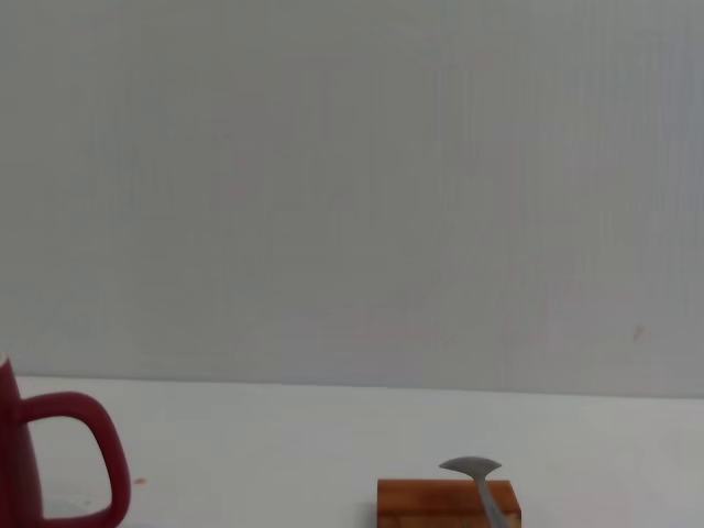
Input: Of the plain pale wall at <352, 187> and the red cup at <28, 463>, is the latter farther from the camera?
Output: No
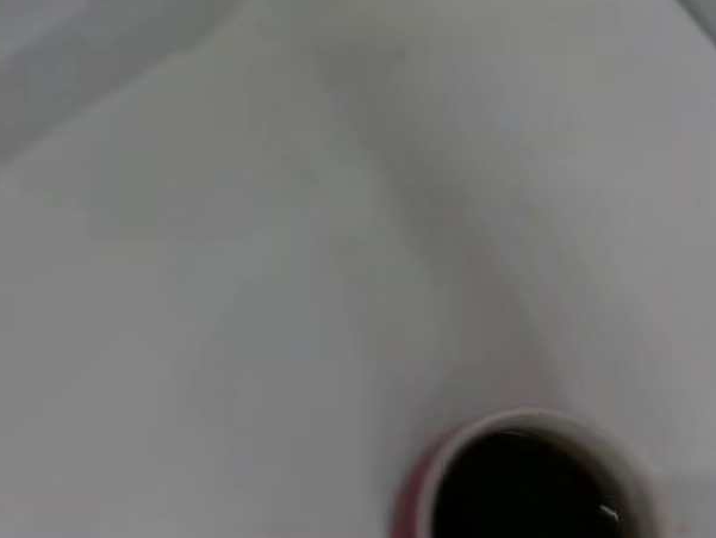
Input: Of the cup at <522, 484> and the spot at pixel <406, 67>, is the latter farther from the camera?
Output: Yes
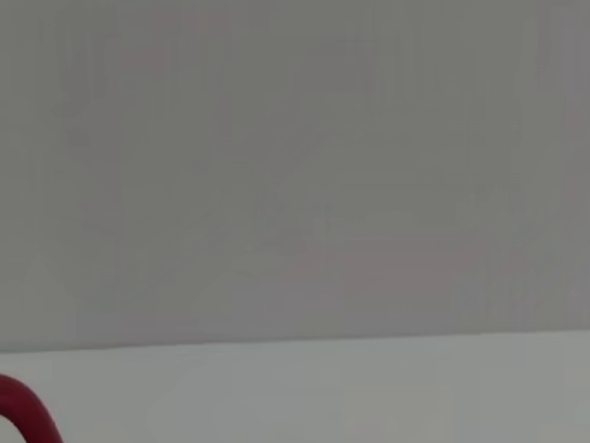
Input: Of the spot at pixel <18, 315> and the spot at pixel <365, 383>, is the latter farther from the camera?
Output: No
